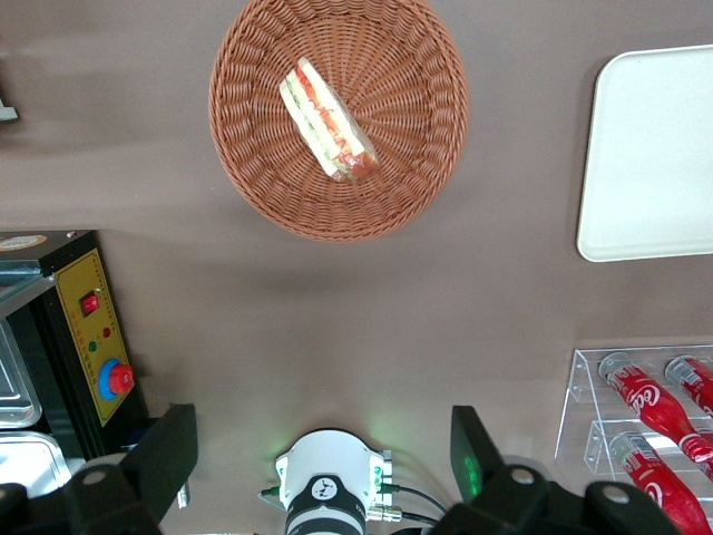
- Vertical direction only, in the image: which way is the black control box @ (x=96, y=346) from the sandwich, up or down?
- Down.
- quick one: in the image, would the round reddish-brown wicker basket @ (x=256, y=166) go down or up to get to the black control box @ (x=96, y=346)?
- Down.
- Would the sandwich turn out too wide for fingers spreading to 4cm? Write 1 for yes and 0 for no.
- 1
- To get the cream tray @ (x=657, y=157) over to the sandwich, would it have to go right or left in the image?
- Left.
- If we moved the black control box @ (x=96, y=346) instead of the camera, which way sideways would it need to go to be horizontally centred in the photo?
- Right.
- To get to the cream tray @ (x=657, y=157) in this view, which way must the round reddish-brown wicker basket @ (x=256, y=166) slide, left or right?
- Right.
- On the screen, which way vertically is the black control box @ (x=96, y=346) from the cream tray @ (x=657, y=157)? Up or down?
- Down.
